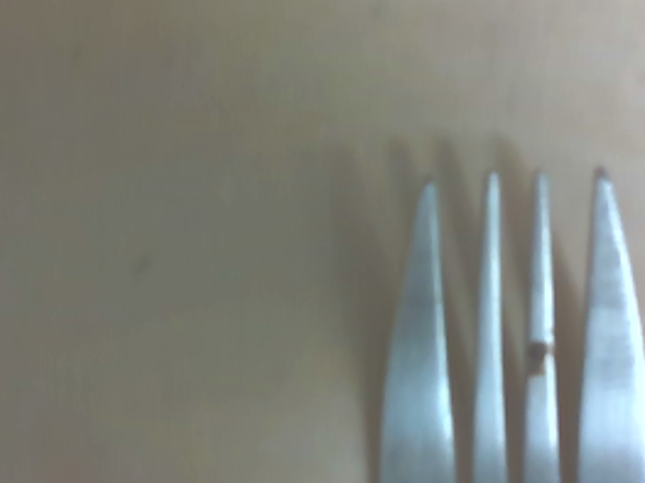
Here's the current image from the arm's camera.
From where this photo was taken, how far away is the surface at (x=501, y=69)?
Roughly 0.162 m.
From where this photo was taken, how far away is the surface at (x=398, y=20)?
Roughly 0.161 m.
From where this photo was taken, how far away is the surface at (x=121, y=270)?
Roughly 0.159 m.
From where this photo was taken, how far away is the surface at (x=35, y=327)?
Roughly 0.158 m.
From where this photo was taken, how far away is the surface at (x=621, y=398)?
Roughly 0.159 m.
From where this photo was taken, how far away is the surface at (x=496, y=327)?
Roughly 0.161 m.
